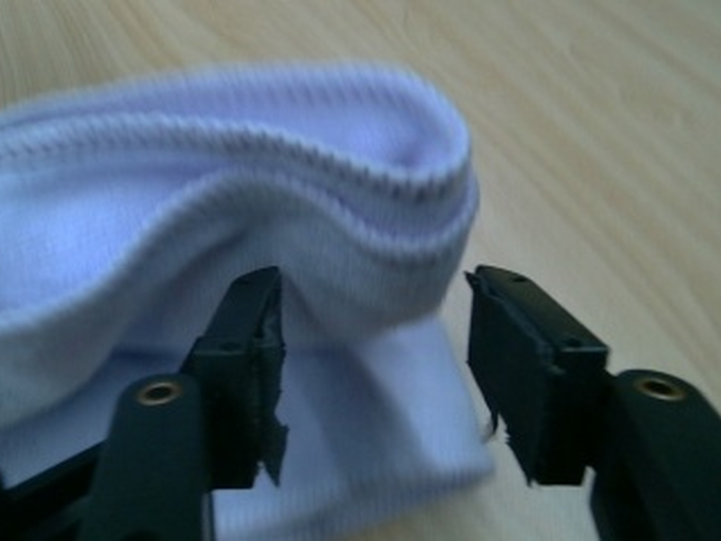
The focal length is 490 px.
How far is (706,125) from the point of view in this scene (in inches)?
9.51

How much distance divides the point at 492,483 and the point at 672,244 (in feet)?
0.411

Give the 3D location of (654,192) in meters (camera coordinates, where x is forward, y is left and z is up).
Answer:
(0.219, -0.128, 0.034)

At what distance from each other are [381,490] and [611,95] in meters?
0.219

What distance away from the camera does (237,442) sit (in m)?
0.071

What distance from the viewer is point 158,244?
3.69 inches

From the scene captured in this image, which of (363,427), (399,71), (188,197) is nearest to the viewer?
(188,197)

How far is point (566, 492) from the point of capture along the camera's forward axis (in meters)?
0.157

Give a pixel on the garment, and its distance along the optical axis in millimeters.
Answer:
(197, 204), 92 millimeters

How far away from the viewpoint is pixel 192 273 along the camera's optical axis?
10.6 cm

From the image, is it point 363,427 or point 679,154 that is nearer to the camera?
point 363,427

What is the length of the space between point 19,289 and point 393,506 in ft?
0.393

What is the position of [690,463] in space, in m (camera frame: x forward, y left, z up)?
(0.056, -0.037, -0.021)

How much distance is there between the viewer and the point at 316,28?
27.1 cm

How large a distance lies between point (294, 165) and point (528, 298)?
0.048m

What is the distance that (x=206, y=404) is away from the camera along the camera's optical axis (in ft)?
0.220

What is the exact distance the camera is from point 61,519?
0.060 meters

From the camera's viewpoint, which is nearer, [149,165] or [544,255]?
[149,165]
